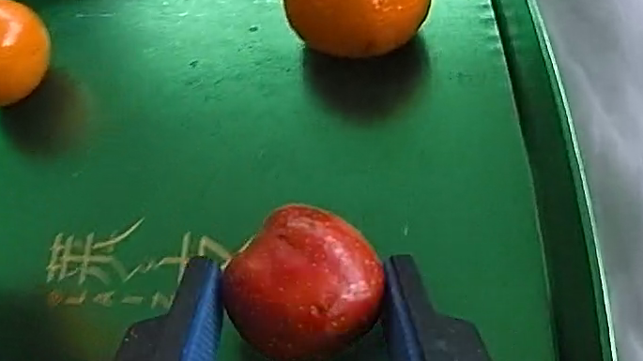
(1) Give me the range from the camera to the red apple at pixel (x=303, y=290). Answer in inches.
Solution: 4.1 in
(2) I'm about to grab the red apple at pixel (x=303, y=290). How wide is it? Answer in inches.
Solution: 1.1 in
